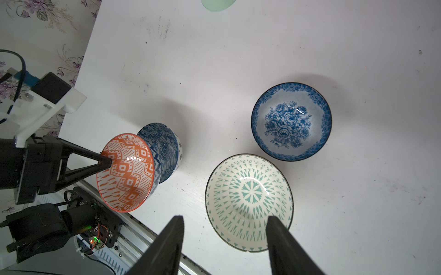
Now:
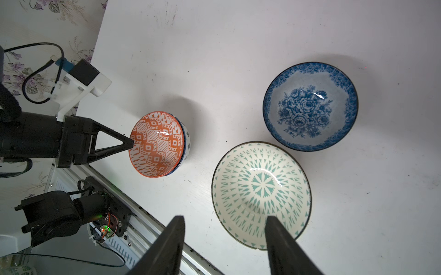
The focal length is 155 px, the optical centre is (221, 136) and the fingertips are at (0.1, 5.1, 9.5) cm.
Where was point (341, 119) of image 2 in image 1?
[319, 132]
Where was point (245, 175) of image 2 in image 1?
[236, 183]
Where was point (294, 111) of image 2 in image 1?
[279, 124]
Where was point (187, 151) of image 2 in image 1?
[179, 161]
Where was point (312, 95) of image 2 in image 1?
[294, 110]
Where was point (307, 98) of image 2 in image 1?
[290, 112]
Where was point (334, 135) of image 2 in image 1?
[313, 146]
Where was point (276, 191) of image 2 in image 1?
[264, 198]
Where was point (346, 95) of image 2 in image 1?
[322, 112]
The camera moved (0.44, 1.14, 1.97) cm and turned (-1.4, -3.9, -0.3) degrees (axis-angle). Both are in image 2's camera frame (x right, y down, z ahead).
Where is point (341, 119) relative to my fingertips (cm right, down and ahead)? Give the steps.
Match in image 1: (319, 132)
Lens distortion: small
Without the rotation = (319, 132) rotated by (1.4, 3.9, 0.3) degrees = (335, 128)
Shift in y = 128 − 119 = 9 px, too small to triangulate
Depth by eye ≈ 21.2 cm
Right of the camera ≈ 16.5 cm
Down from the camera ≈ -2.2 cm
Offset = (right, down, depth) − fingertips = (16.5, -2.2, 21.2) − (0.1, 5.1, 9.5) = (16.4, -7.3, 11.7) cm
Between the fingers? no
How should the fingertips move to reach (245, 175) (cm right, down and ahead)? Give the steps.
Match in image 1: (236, 183)
Lens distortion: small
Without the rotation = (236, 183) rotated by (1.4, 3.9, 0.3) degrees = (246, 179)
Shift in y = 179 − 175 = 4 px, too small to triangulate
Depth by eye ≈ 23.4 cm
Right of the camera ≈ 3.7 cm
Down from the camera ≈ 5.5 cm
Offset = (right, down, depth) − fingertips = (3.7, 5.5, 23.4) − (0.1, 5.1, 9.5) = (3.6, 0.4, 13.9) cm
Between the fingers? no
